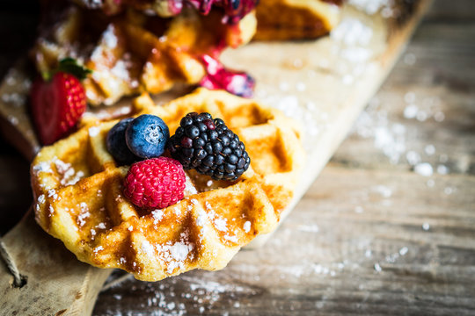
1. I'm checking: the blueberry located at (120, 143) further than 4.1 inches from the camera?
Yes.
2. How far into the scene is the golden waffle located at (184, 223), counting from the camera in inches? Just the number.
9
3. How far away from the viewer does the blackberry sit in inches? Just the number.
9
